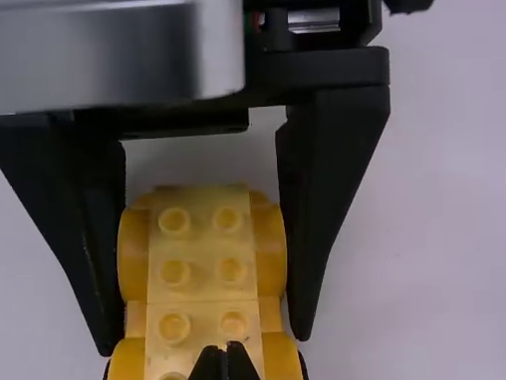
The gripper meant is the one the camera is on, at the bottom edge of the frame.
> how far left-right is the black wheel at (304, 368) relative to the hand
right by 24 mm
